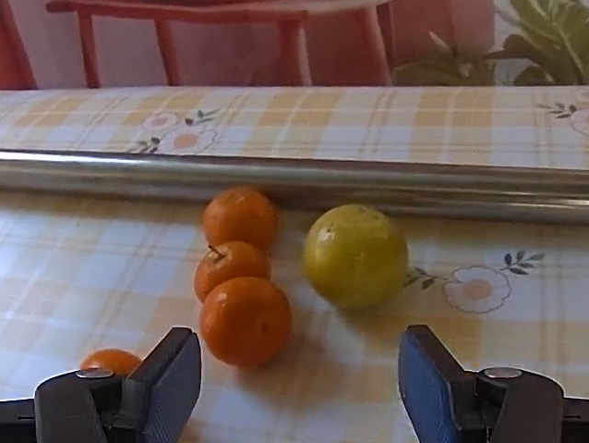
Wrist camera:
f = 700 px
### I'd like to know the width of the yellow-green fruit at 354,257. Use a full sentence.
The estimated width of the yellow-green fruit at 354,257 is 46 mm.

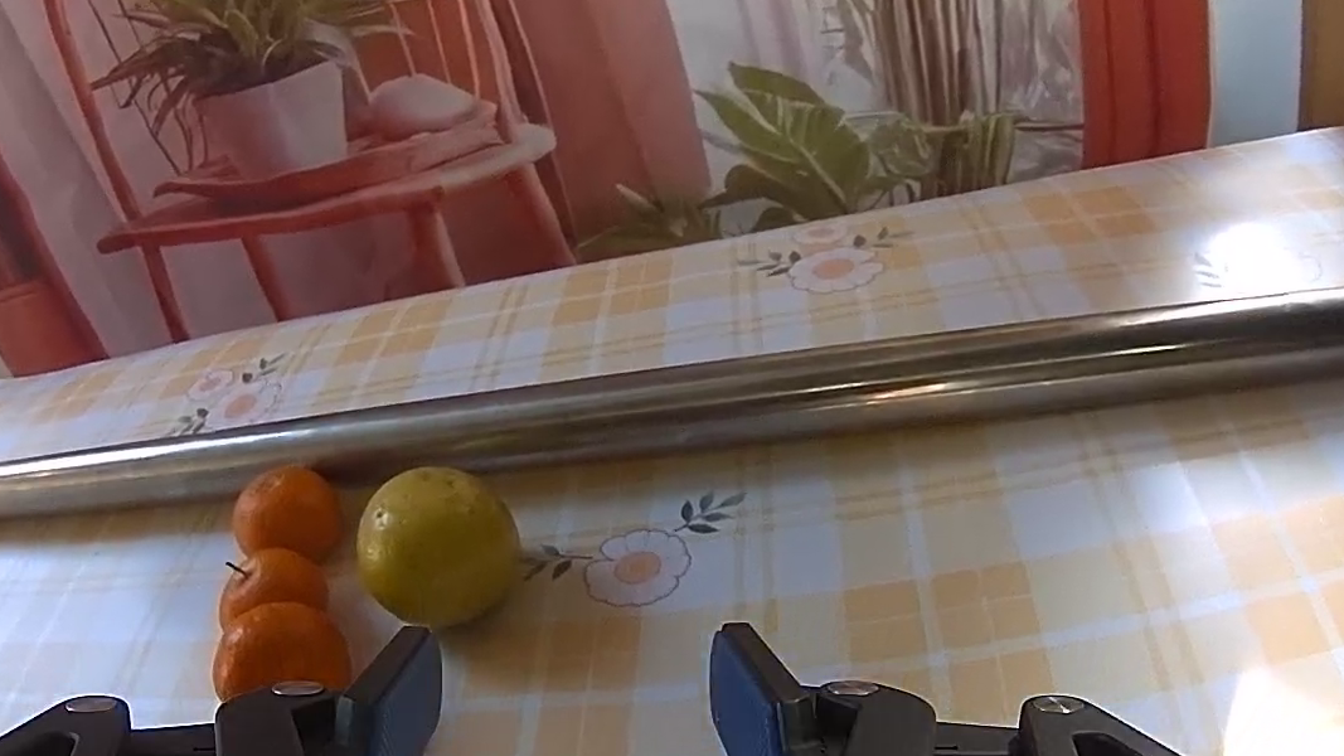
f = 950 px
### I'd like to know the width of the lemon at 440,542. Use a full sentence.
The estimated width of the lemon at 440,542 is 47 mm.

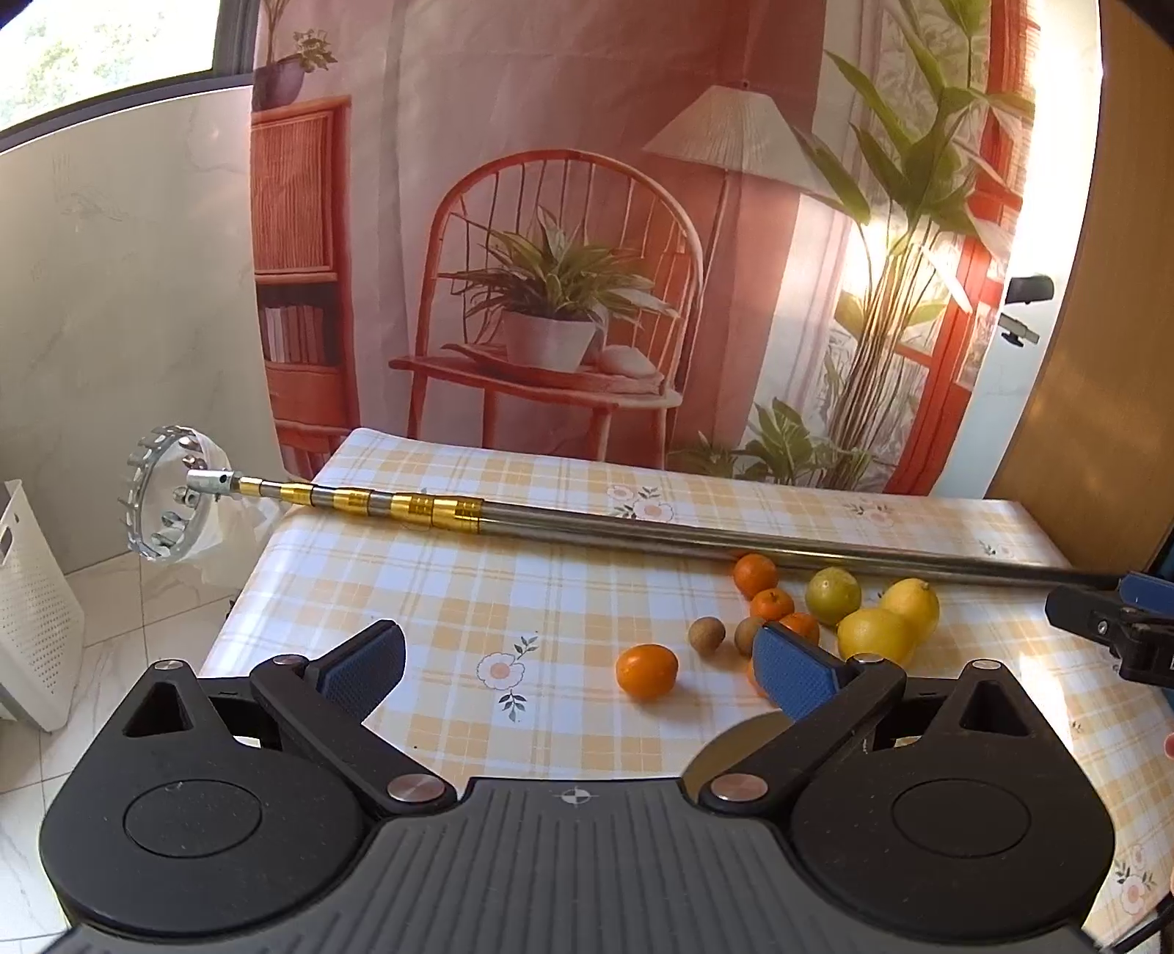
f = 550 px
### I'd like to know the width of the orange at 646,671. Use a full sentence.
The estimated width of the orange at 646,671 is 39 mm.

